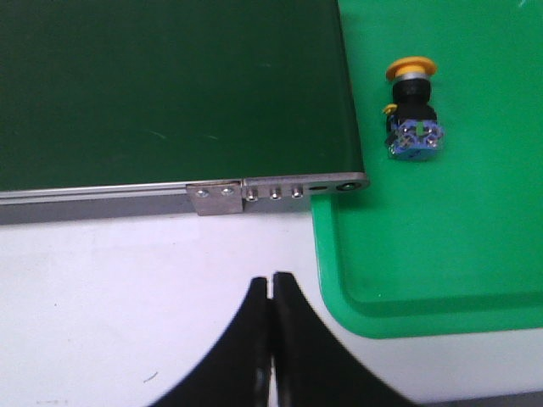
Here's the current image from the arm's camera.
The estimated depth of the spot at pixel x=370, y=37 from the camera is 14 inches.
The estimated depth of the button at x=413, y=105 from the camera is 12 inches.
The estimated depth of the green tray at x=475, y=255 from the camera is 12 inches.
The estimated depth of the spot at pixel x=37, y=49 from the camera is 11 inches.
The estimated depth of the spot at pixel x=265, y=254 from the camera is 12 inches.
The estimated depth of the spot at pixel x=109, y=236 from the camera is 12 inches.
